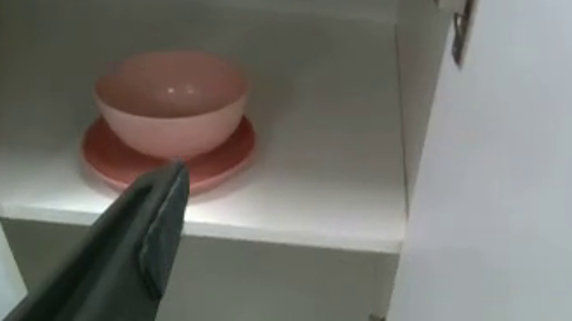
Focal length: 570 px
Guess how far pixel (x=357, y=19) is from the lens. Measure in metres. It's roughly 0.851 metres from the lens.
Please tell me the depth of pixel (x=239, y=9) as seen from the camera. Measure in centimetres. Approximately 85.7 centimetres.
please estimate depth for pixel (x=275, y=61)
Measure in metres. 0.735 metres, roughly.
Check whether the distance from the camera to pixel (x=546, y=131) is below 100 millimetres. No.
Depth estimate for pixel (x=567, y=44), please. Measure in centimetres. Looks like 21.7 centimetres.
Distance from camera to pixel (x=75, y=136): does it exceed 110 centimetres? No.
